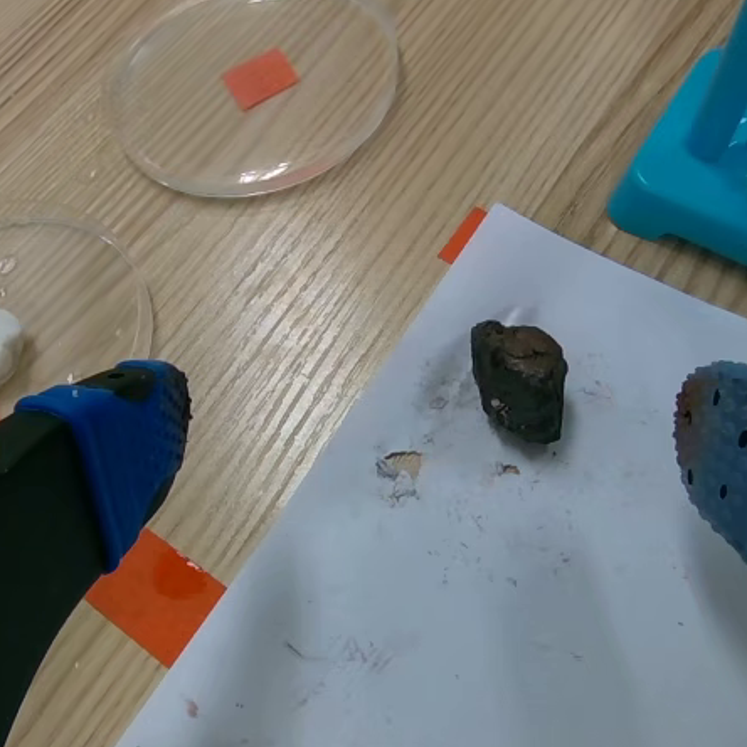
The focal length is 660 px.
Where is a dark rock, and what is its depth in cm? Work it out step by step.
Pixel: (522, 381)
Opposite edges: (519, 327), (519, 439)
Span in the image = 439 - 327 = 112 px
True span: about 2.4 cm
Distance from the camera = focal length * true span / span in the image = 660 * 2.4 / 112 = 14.1 cm
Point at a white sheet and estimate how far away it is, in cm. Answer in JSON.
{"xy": [586, 648], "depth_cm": 12.9}
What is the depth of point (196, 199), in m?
0.192
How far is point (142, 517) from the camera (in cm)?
10.2
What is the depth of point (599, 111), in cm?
18.7
